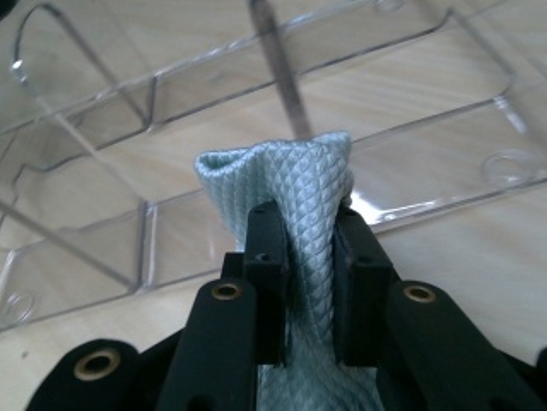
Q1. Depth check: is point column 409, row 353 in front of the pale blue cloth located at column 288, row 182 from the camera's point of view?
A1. yes

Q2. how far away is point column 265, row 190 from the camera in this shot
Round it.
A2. ~4 inches

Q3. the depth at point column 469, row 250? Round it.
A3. ~5 inches

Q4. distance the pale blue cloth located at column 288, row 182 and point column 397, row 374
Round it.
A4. ~2 inches

